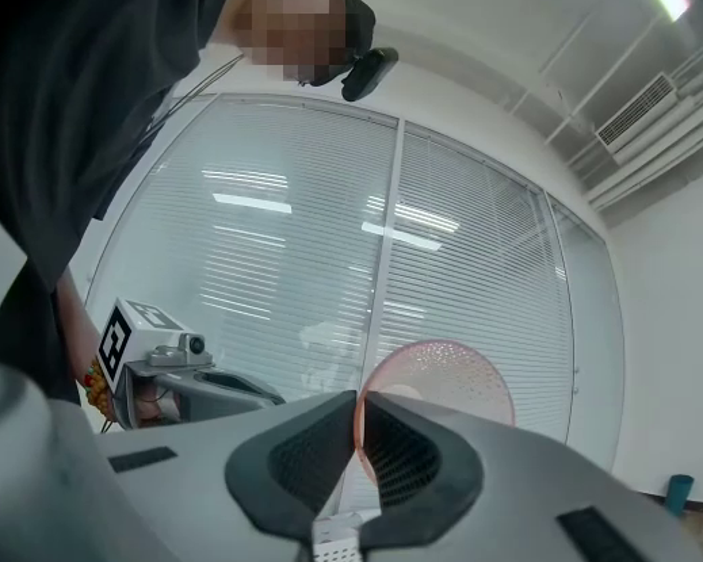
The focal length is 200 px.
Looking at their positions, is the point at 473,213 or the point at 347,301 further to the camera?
the point at 473,213

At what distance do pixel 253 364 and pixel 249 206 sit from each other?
1.822ft

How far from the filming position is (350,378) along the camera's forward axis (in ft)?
1.876

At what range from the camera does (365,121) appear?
0.949 metres

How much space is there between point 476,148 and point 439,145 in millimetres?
252

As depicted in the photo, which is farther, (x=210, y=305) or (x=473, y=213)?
(x=473, y=213)

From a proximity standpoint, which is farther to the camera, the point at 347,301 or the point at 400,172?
the point at 400,172

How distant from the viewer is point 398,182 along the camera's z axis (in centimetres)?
82.4

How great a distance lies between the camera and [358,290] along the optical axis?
65.9cm

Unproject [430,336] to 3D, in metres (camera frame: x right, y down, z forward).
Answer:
(0.264, 0.186, 0.641)

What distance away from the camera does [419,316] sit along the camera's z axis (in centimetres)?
65.7

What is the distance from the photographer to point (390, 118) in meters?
0.968

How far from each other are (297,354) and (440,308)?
50.4 cm

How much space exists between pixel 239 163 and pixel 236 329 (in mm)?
697

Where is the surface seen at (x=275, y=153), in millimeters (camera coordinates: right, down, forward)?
(-335, -559, 808)

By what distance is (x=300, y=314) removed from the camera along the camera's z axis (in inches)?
24.21

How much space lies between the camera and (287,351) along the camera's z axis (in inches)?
22.70

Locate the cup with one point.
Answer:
(455,373)
